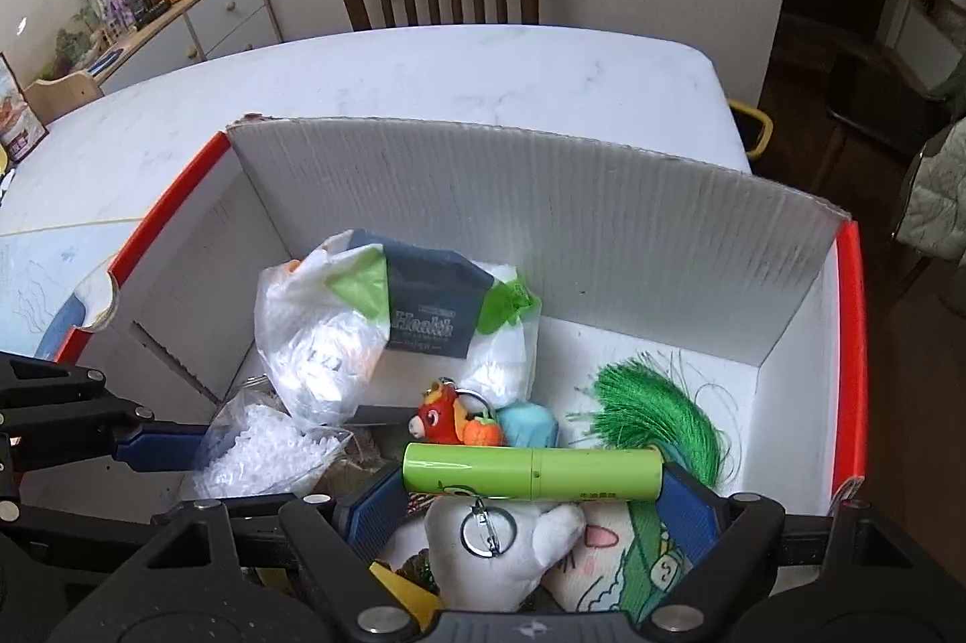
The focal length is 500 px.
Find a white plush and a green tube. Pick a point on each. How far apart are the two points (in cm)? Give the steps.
White plush: pixel (497, 584), depth ≈ 14.5 cm
Green tube: pixel (489, 472), depth ≈ 13.5 cm
Difference in the image plane ≈ 3.9 cm
Depth difference = 14.5 - 13.5 = 1.0 cm
Total distance = √(difference in the image plane² + depth difference²) = √(3.9² + 1.0²) = 4.0 cm
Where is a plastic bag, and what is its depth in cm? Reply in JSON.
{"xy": [255, 451], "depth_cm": 16.8}
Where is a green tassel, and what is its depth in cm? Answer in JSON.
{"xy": [645, 408], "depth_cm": 21.5}
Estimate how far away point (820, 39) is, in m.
1.90
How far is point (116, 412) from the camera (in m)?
0.13
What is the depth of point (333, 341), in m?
0.17
